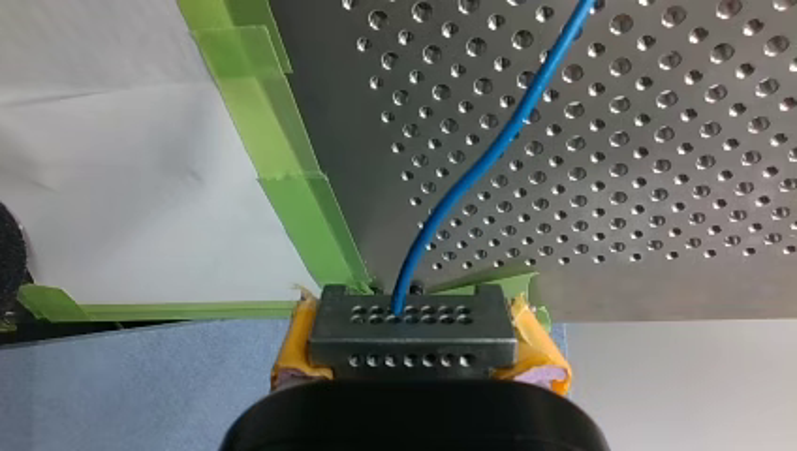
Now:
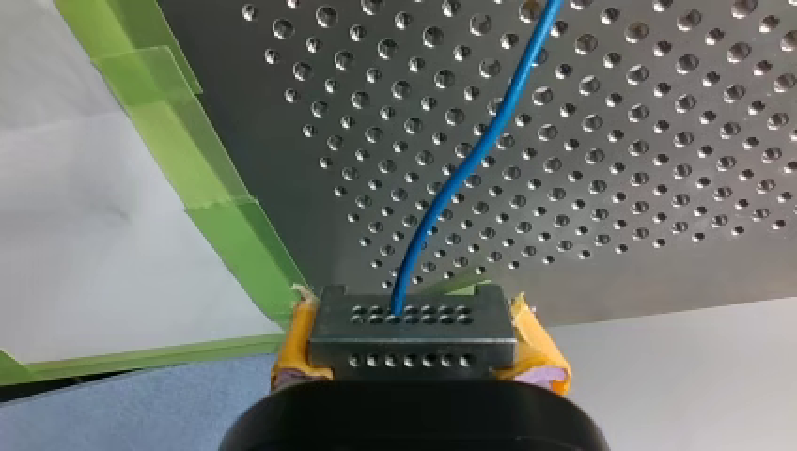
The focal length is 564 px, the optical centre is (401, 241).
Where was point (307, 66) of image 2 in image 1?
[395, 56]
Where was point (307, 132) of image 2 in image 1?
[384, 118]
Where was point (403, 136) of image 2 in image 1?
[476, 129]
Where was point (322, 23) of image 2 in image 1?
[417, 18]
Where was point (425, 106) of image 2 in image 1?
[503, 103]
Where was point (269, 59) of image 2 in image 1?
[360, 46]
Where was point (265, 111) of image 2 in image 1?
[348, 95]
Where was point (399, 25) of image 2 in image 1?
[491, 25]
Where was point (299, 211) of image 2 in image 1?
[365, 190]
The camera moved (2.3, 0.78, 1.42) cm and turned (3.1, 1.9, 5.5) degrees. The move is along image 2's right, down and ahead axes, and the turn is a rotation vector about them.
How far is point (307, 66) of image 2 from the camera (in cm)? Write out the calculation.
In image 1: (395, 56)
Lens distortion: small
With the camera's turn undone = (395, 56) rotated by (-3.1, -1.9, -5.5) degrees = (361, 91)
Disparity in x = 361 − 307 = 54 px
Pixels from centre = 361 − 401 = -40 px
Depth = (focal length × move right − pixels from centre × move ahead) ÷ disparity = (564 × 2.3 − (-40) × 1.42) ÷ 54 = (1297.2 − (-56.8)) ÷ 54 = 1354 ÷ 54 = 25.1 cm
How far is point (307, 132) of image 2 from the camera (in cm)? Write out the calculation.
In image 1: (384, 118)
Lens distortion: small
With the camera's turn undone = (384, 118) rotated by (-3.1, -1.9, -5.5) degrees = (355, 152)
Disparity in x = 355 − 307 = 48 px
Pixels from centre = 355 − 401 = -46 px
Depth = (focal length × move right − pixels from centre × move ahead) ÷ disparity = (564 × 2.3 − (-46) × 1.42) ÷ 48 = (1297.2 − (-65.32)) ÷ 48 = 1362.52 ÷ 48 = 28.4 cm
